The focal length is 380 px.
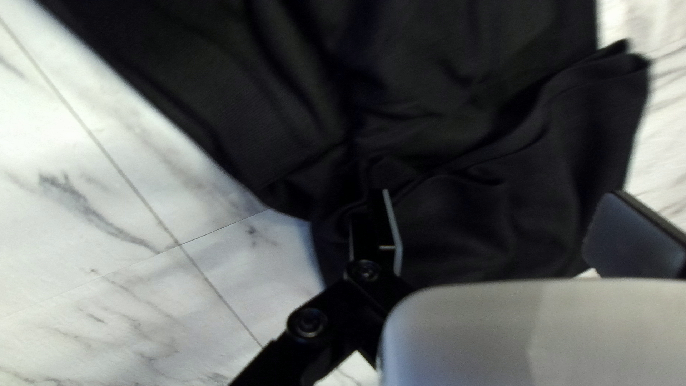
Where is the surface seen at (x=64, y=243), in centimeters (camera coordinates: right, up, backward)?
(-14.3, -2.6, -19.9)

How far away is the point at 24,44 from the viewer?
14.5 centimetres

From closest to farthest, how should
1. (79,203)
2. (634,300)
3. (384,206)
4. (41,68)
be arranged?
(634,300)
(384,206)
(41,68)
(79,203)

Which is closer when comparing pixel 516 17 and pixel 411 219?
pixel 516 17

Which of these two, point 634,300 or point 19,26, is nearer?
point 634,300

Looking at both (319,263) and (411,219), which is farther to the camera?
(319,263)

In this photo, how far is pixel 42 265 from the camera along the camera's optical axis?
0.203 metres

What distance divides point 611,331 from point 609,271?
8.5 cm

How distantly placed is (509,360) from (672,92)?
0.965 ft

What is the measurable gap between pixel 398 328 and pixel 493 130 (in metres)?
0.174

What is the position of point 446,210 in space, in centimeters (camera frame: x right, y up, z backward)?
(6.3, -0.9, -21.3)

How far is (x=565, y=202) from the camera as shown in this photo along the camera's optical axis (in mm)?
229

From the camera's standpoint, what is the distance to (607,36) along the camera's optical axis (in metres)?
0.213

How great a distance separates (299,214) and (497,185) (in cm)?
11.3

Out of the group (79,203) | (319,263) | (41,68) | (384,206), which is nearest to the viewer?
(384,206)

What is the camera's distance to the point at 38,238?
19.3 centimetres

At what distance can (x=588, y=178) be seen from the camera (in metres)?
0.238

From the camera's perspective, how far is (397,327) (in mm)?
70

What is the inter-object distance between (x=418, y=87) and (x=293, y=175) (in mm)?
71

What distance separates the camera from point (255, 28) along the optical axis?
0.150 metres

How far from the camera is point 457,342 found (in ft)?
0.216

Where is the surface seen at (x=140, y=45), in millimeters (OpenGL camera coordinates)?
(-73, 56, -143)

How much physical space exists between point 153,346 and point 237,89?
0.200 meters
